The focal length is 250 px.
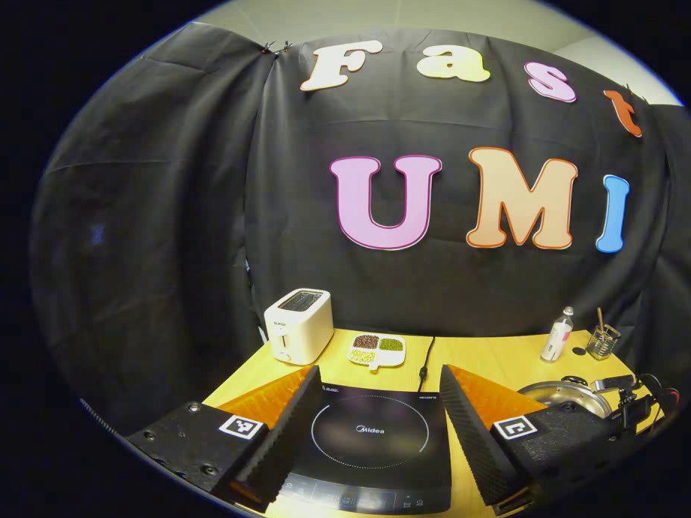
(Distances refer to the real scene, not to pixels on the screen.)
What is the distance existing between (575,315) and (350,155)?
92.0 cm

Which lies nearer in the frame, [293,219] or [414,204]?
[414,204]

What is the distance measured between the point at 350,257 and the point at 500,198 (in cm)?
45.1

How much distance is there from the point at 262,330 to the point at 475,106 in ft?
3.637

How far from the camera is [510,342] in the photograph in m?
0.560

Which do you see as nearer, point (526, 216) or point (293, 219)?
point (526, 216)

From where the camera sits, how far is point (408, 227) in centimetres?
60.7

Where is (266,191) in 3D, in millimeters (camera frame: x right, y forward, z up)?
(-265, 732, 247)

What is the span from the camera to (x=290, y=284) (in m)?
0.780

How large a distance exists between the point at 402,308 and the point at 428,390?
0.954 ft

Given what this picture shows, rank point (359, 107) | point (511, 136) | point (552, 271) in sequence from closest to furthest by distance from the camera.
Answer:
point (511, 136) < point (552, 271) < point (359, 107)

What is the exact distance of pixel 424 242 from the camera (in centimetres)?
60.3

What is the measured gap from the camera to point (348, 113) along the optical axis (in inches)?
23.27

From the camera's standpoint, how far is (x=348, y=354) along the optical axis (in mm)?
591

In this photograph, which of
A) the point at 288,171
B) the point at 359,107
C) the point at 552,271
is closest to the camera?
the point at 552,271

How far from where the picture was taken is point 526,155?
1.424 ft

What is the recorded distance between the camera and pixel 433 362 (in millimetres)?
540

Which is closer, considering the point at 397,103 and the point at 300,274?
the point at 397,103

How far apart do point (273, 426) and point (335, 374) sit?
0.507m

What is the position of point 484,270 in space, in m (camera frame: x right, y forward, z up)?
(0.368, 0.565, -0.035)

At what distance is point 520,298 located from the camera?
1.804 ft

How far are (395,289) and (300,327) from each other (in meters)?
0.297

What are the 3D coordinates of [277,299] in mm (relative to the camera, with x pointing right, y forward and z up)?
(-240, 806, -159)
